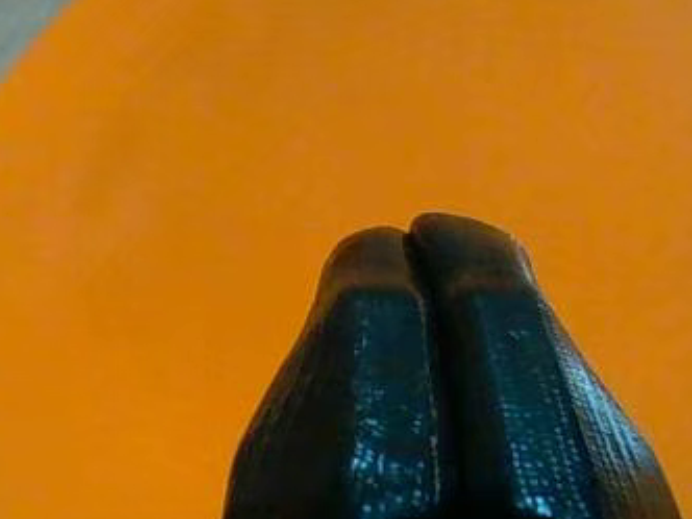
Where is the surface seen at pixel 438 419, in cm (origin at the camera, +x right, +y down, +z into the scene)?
(0.7, 1.2, 6.6)

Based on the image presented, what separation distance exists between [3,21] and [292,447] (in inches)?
10.39

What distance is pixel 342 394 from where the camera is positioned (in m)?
0.067

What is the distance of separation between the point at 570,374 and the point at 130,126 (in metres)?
0.157

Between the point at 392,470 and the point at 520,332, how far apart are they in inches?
0.62

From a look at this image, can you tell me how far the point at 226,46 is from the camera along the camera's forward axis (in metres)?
0.206

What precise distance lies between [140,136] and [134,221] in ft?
0.085

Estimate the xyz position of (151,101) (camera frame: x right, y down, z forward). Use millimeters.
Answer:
(-48, -39, 205)

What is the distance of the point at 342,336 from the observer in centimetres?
7.1

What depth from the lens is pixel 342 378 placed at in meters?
0.068

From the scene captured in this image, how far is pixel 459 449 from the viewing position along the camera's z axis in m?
0.064

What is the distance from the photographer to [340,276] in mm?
81

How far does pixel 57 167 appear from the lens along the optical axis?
20.0 cm

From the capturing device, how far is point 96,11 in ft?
0.740

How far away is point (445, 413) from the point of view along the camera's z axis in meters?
0.067

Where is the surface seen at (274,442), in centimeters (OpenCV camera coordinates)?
(-0.6, 1.4, 6.8)

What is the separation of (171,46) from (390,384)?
0.547ft
